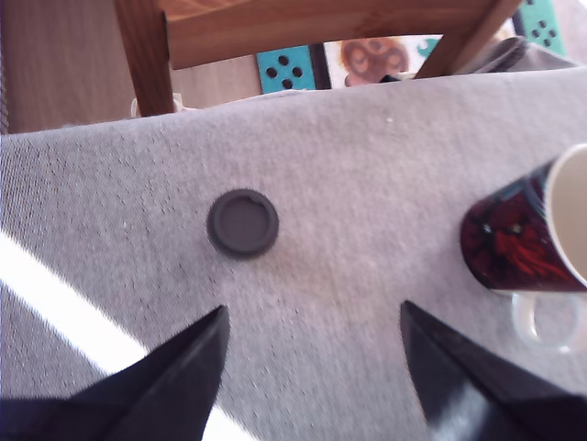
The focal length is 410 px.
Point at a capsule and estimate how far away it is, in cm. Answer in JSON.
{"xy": [243, 223], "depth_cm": 19.8}
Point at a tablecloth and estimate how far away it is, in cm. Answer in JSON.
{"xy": [367, 184], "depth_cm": 26.4}
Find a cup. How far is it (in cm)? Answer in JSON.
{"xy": [528, 234], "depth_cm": 21.2}
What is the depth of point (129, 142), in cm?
23.1
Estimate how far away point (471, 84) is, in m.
0.303
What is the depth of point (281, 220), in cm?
24.5
